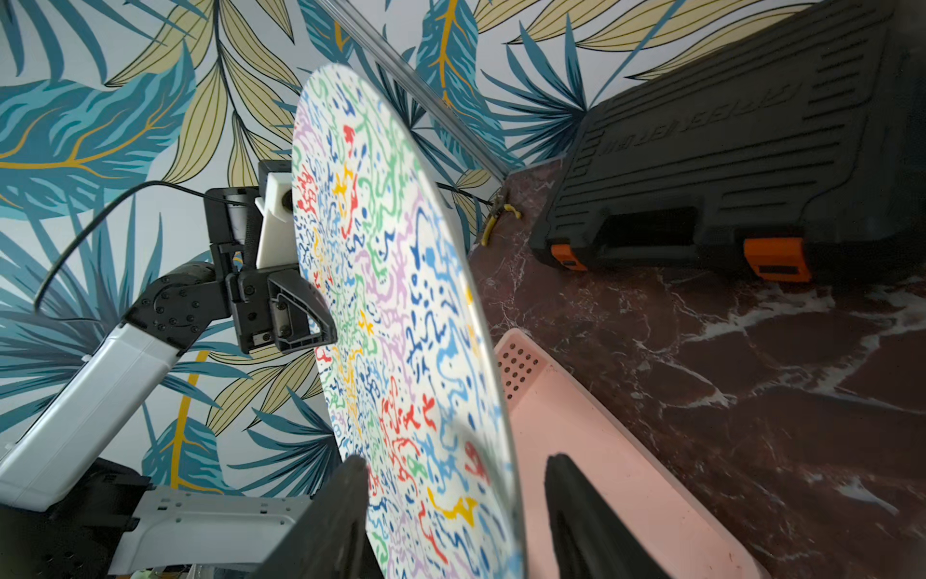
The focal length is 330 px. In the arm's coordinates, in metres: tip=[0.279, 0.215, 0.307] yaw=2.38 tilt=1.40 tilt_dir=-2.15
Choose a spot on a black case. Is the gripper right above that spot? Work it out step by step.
Black case: pixel (726, 150)
Spot straight below the gripper: (465, 473)
Error right in the image ≈ 0.173 m
Error up in the image ≈ 0.294 m
Image right, in the arm's axes = (cos(yaw), sin(yaw)) = (cos(2.38), sin(2.38)) = (-0.724, 0.690)
Image up, in the arm's axes = (-sin(yaw), cos(yaw)) = (-0.690, -0.724)
Move = error right × image right + error up × image up = 0.173 × (-0.724, 0.690) + 0.294 × (-0.690, -0.724) = (-0.328, -0.093) m
Target = tip + move = (0.279, 0.215) + (-0.328, -0.093) = (-0.049, 0.122) m
Distance to move = √((-0.328)² + (-0.093)²) = 0.341 m
Lined up (within 0.02 m)? 0.341 ≥ 0.02, so no
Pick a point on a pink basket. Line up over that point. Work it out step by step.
Pink basket: pixel (601, 450)
Spot straight below the gripper: (465, 473)
Error right in the image ≈ -0.078 m, after correcting for the viewing angle (in raw pixels, the point is right of the landing spot)
Error up in the image ≈ 0.120 m
Image right, in the arm's axes = (cos(yaw), sin(yaw)) = (cos(2.38), sin(2.38)) = (-0.724, 0.690)
Image up, in the arm's axes = (-sin(yaw), cos(yaw)) = (-0.690, -0.724)
Move = error right × image right + error up × image up = -0.078 × (-0.724, 0.690) + 0.120 × (-0.690, -0.724) = (-0.026, -0.141) m
Target = tip + move = (0.279, 0.215) + (-0.026, -0.141) = (0.253, 0.074) m
Distance to move = √((-0.026)² + (-0.141)²) = 0.143 m
Lined up before moving (within 0.02 m)? 0.143 ≥ 0.02, so no
